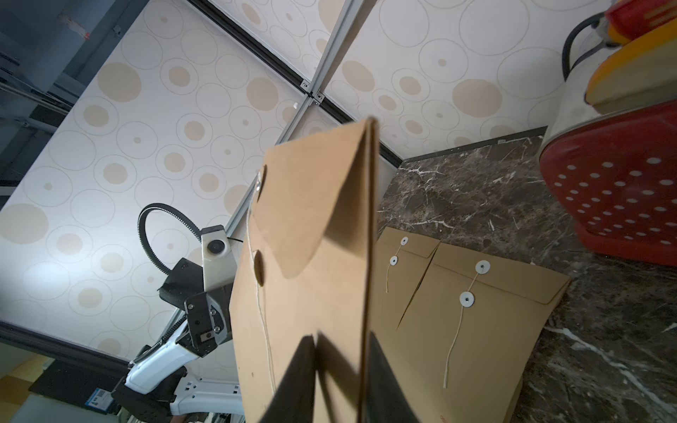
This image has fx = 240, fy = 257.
| pixel <278, 278> camera depth | 12.3 centimetres |
| pixel <145, 263> distance to camera | 74.2 centimetres |
| farthest of pixel <302, 306> and pixel <70, 336> | pixel <70, 336> |
| estimated 3D distance, pixel <235, 228> to pixel <302, 306> | 78.5 centimetres |
| farther from camera (pixel <585, 326> vs pixel <343, 101>) | pixel <343, 101> |
| pixel <235, 228> camera range | 80.9 centimetres |
